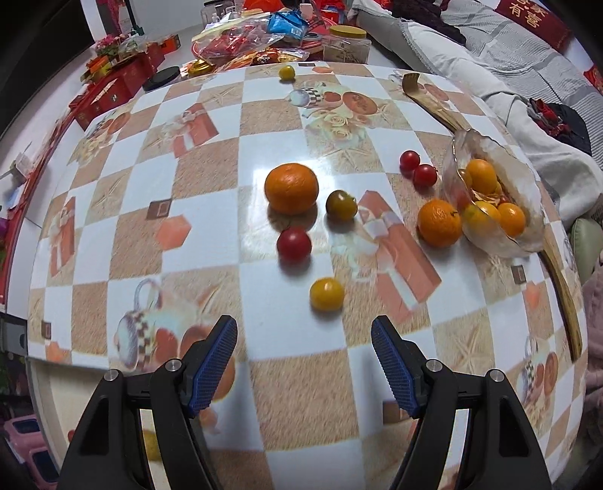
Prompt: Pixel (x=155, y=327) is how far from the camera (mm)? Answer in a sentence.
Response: Measured from the camera, pixel (x=155, y=327) is 140 mm away.

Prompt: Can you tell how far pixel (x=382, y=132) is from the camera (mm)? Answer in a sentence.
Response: As far as I can tell, pixel (x=382, y=132) is 208 mm from the camera.

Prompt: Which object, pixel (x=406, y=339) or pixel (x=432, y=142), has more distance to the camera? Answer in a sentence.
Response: When pixel (x=406, y=339) and pixel (x=432, y=142) are compared by camera distance, the farther is pixel (x=432, y=142).

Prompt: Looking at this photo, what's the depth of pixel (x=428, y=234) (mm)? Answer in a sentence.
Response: Pixel (x=428, y=234) has a depth from the camera of 153 mm.

